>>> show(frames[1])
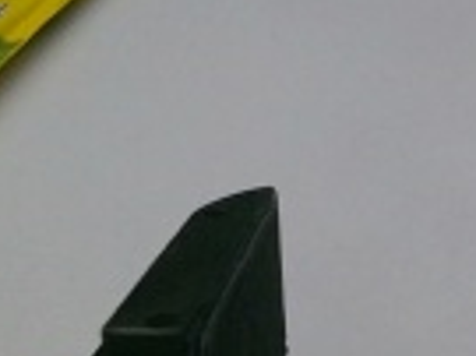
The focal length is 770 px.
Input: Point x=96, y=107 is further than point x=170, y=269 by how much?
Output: 30.3 centimeters.
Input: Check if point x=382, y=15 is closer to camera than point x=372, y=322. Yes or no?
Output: No.
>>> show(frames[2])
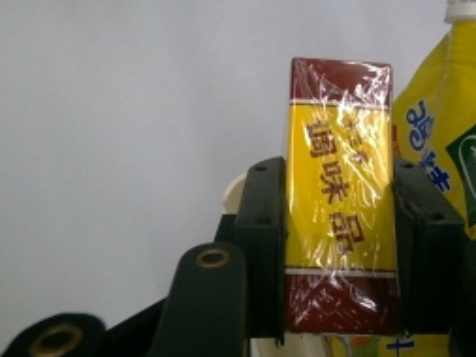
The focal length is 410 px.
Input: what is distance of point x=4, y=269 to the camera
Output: 28.4 centimeters.
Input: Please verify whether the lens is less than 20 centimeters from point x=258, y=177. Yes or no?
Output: Yes.
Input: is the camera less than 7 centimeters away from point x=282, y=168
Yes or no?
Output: No.
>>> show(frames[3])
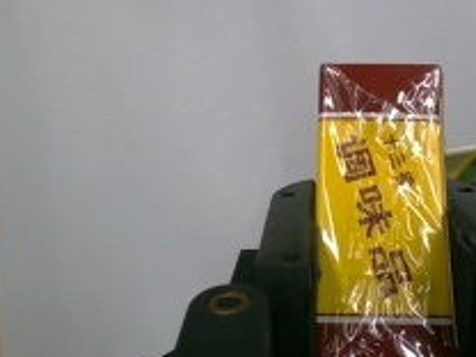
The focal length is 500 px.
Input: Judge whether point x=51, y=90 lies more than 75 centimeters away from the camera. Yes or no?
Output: No.
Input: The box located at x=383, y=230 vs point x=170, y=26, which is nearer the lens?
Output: The box located at x=383, y=230.
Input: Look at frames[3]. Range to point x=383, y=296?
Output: 8.5 centimeters.
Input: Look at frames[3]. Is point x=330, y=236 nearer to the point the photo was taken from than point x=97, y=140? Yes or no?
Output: Yes.
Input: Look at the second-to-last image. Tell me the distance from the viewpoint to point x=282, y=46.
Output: 32.9 centimeters.
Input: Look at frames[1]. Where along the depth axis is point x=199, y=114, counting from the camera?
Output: 37.4 centimeters.
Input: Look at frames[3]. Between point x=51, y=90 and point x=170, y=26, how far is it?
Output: 7.5 centimeters.
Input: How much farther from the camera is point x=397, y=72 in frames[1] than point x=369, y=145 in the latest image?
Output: 29.0 centimeters.
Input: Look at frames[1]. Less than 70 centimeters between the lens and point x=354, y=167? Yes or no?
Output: Yes.
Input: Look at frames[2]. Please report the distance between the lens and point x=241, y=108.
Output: 31.6 centimeters.
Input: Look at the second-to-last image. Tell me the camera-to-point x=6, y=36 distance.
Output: 31.7 centimeters.
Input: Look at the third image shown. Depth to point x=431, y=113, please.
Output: 9.6 centimeters.
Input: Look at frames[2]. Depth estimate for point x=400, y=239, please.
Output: 8.2 centimeters.
